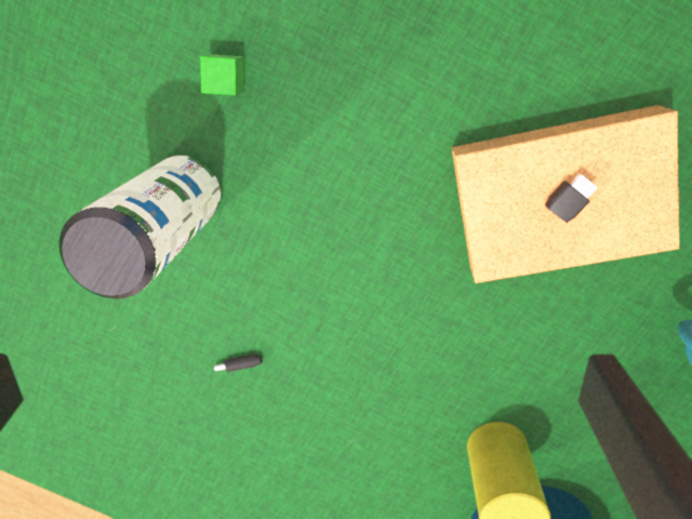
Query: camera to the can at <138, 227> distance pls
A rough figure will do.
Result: It's about 300 millimeters away.
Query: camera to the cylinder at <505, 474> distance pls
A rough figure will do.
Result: It's about 429 millimeters away.
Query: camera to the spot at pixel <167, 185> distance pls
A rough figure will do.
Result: It's about 353 millimeters away.
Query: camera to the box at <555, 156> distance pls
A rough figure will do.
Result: It's about 369 millimeters away.
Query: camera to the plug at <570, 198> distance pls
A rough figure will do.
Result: It's about 366 millimeters away.
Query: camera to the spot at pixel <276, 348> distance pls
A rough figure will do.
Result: It's about 475 millimeters away.
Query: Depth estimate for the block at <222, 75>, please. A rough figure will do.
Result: The block at <222, 75> sits about 372 millimeters away.
